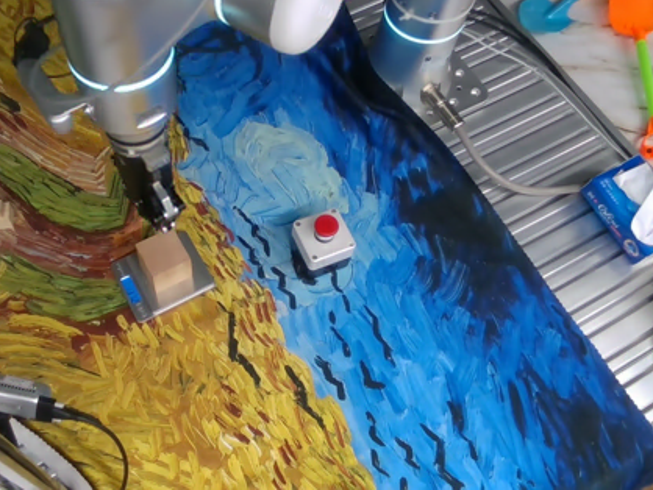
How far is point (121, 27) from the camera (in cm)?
59.9
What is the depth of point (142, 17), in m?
0.60
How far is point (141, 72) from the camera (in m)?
0.65
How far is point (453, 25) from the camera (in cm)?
105.7
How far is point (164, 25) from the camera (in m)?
0.63
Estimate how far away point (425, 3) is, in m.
1.02
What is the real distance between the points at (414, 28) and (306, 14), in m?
0.51
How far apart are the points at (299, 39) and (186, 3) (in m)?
0.10
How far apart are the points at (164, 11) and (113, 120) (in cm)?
13.4
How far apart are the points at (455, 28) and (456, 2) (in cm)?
6.4
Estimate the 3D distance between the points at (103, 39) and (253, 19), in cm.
13.1
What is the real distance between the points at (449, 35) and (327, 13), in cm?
50.2
